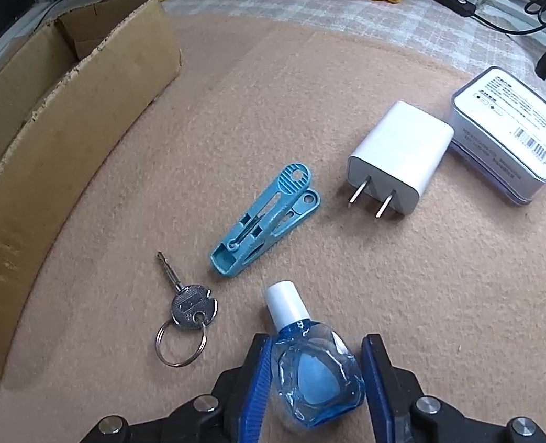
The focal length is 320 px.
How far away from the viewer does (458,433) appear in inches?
2.07

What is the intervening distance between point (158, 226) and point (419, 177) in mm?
125

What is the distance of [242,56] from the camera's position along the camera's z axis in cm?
21.0

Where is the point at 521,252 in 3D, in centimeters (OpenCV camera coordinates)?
(12.2, 1.2, 12.5)

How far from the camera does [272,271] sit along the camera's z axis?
0.14 meters

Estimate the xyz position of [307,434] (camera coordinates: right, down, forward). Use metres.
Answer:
(0.012, 0.084, 0.108)

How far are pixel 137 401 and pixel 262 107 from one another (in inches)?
6.63

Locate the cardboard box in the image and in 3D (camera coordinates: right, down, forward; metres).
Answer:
[67, 105], at (-0.106, -0.062, 0.134)

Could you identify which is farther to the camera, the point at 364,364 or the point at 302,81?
the point at 302,81

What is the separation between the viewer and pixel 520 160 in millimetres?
121

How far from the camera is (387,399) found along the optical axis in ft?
0.23

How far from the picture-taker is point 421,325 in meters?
0.12

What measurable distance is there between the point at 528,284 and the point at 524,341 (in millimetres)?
29

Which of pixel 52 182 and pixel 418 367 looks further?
pixel 52 182

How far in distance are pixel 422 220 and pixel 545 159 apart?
0.08 metres

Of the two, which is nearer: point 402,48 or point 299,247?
point 299,247

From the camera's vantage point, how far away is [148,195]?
0.548 feet

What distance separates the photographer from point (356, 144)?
0.16 m
